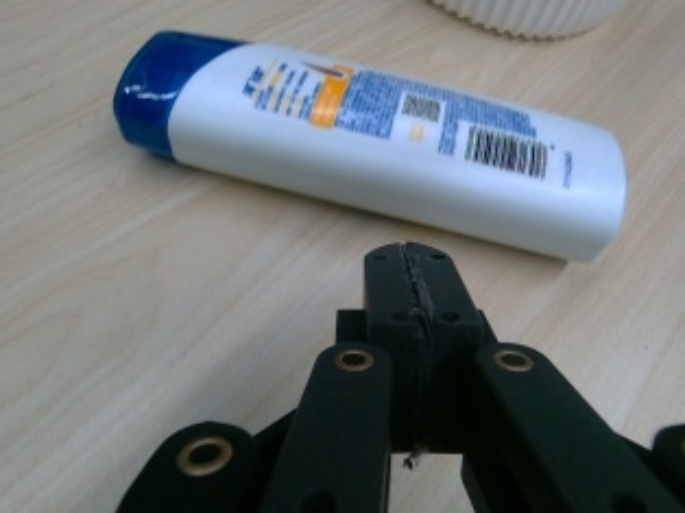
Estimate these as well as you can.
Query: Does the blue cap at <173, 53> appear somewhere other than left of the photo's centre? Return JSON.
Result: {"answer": "no"}
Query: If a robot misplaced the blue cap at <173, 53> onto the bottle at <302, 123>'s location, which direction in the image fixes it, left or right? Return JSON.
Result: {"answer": "left"}
